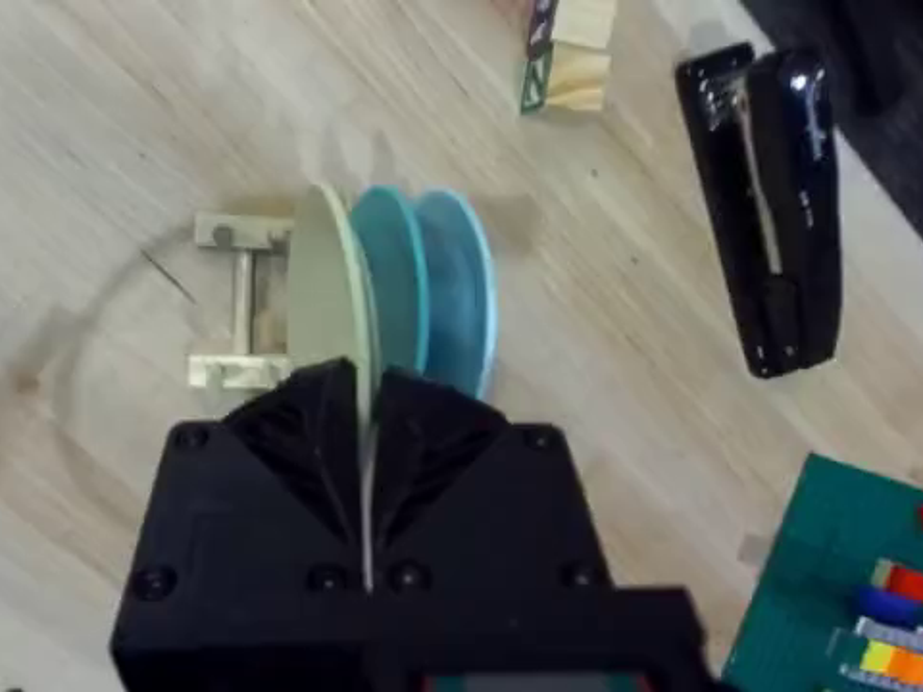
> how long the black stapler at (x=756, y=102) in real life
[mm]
171
